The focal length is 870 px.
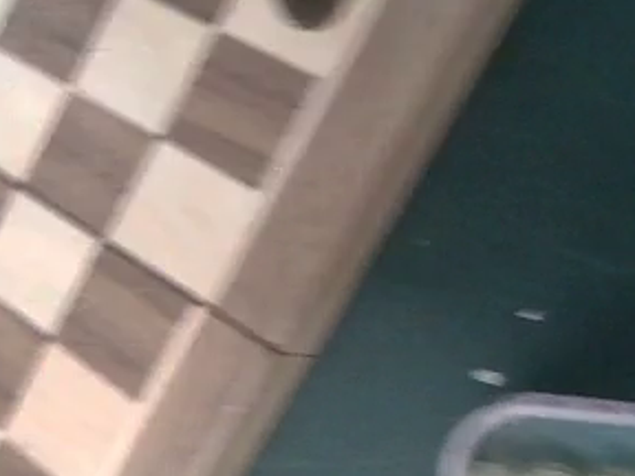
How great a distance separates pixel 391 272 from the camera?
21.7cm

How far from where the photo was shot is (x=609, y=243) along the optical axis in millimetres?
203

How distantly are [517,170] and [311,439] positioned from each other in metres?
0.082

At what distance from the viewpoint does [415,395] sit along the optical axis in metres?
0.211

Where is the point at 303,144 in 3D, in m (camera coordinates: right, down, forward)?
(-0.004, -0.021, 0.201)

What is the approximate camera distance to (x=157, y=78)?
21.5 centimetres

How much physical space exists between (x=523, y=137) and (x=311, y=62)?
53mm

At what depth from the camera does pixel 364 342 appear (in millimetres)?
216

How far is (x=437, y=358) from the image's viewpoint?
0.691 feet

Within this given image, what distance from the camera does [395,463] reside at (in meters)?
0.210

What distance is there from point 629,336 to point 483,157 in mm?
53

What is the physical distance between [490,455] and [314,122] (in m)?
0.084

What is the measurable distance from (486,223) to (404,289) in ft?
0.082

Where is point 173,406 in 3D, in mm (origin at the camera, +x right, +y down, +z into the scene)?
(-35, 40, 202)

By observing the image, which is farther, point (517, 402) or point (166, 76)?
point (166, 76)

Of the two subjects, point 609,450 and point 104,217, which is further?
point 104,217

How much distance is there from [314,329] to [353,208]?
1.24 inches

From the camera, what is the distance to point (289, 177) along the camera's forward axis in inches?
7.92

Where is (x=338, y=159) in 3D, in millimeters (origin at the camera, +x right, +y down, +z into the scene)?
(4, -17, 198)

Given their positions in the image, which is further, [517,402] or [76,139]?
[76,139]

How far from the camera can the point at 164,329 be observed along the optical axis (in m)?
0.205
